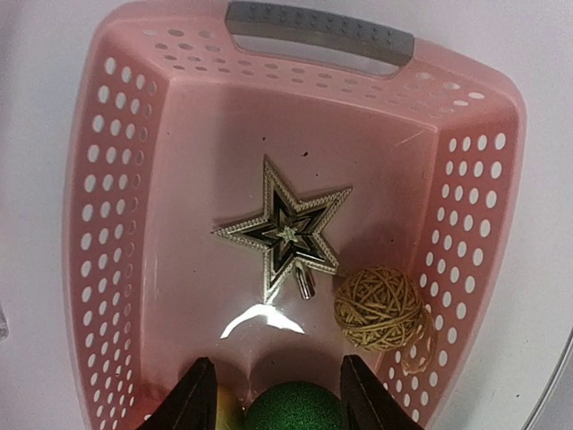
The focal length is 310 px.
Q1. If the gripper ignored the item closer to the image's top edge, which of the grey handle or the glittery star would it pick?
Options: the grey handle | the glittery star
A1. the glittery star

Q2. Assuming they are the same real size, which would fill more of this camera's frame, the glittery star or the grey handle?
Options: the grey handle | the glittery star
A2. the grey handle

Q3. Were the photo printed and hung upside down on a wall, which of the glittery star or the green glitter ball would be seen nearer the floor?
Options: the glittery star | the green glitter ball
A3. the glittery star

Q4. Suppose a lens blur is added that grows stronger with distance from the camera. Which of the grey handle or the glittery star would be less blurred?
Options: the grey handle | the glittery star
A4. the grey handle

